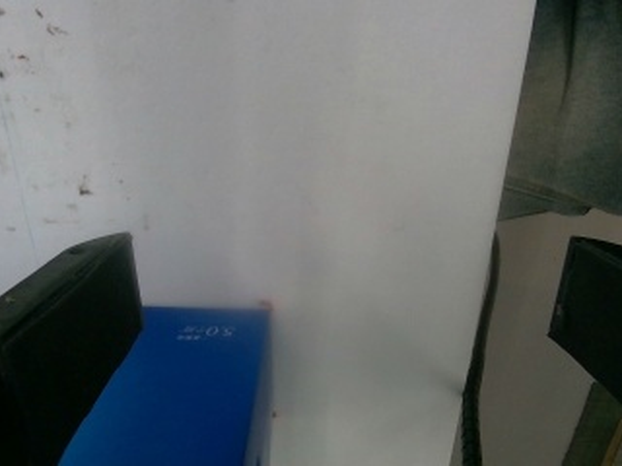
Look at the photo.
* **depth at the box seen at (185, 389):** 21.2 centimetres
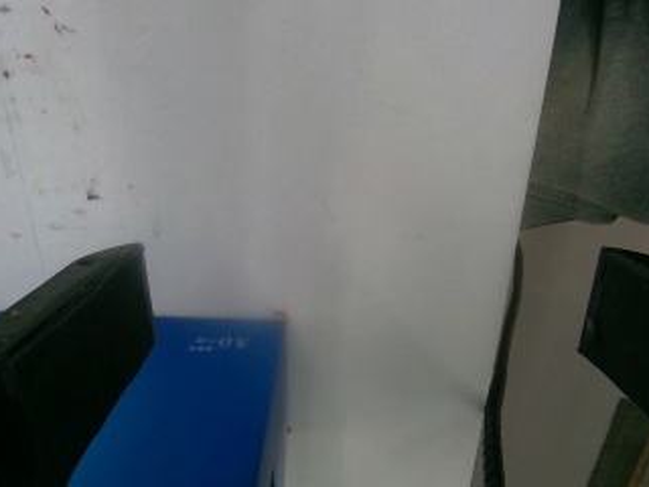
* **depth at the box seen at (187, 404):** 21.2 centimetres
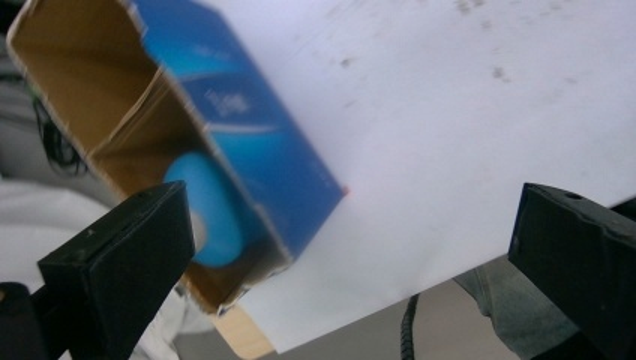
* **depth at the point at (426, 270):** 36.7 centimetres
